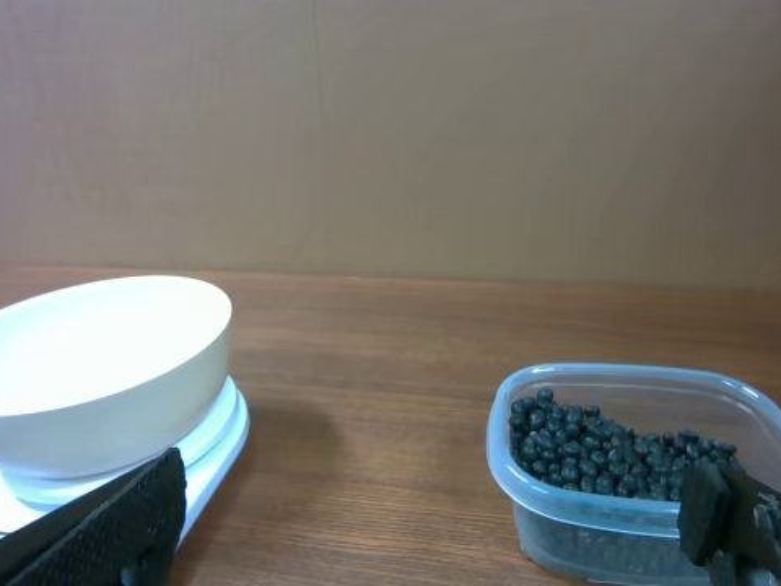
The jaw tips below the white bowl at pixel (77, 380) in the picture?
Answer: yes
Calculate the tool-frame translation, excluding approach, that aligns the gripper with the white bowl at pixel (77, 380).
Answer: 0.259 meters to the left; 0.139 meters down
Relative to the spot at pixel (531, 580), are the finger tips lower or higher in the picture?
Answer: higher
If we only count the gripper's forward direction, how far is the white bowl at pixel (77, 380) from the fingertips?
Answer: around 0.236 meters
